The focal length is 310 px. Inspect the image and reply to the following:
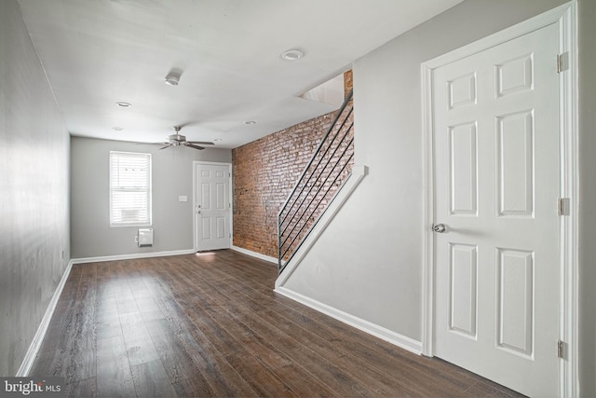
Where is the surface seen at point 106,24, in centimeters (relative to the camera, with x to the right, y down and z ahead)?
(-143, -130, 229)

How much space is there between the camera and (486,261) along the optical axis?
202 centimetres

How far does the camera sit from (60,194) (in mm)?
4535

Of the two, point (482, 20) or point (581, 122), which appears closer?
point (581, 122)

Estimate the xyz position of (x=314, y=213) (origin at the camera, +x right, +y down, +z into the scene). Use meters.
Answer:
(0.25, 0.23, 4.78)

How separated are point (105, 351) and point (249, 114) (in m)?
3.48

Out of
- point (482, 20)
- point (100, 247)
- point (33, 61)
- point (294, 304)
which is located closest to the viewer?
point (482, 20)

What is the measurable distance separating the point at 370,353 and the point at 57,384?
219cm

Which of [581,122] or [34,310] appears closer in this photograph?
[581,122]

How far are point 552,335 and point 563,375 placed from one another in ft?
0.66

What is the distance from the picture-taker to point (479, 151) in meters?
2.06

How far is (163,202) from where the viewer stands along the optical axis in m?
7.02

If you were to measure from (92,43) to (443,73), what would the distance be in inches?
111

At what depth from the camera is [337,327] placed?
2.91m

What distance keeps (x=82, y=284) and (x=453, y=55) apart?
5.41 m

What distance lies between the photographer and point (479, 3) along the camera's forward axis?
2033 millimetres

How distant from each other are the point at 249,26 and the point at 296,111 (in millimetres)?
2246

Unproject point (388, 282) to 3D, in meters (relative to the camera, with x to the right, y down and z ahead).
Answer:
(0.78, 0.72, 2.62)

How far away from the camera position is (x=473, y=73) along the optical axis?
6.84 feet

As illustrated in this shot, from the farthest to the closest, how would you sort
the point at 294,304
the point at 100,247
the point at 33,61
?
the point at 100,247 → the point at 294,304 → the point at 33,61

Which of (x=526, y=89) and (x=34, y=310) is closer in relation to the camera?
(x=526, y=89)

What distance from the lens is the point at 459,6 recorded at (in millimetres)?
2135

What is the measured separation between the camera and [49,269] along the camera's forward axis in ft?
11.2
